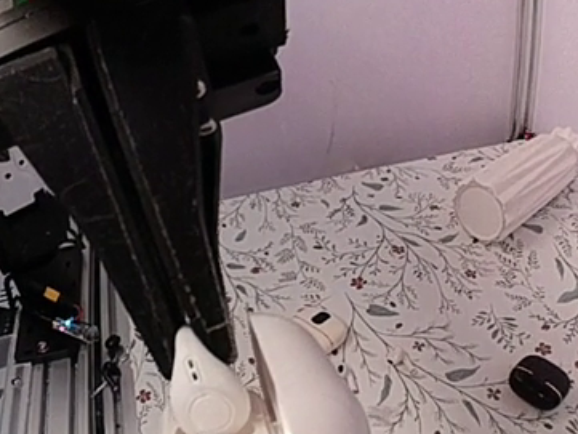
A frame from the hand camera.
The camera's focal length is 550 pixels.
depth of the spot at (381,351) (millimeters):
493
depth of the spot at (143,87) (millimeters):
107
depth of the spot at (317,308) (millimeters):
525
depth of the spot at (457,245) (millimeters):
622
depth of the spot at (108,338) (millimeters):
528
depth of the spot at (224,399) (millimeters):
101
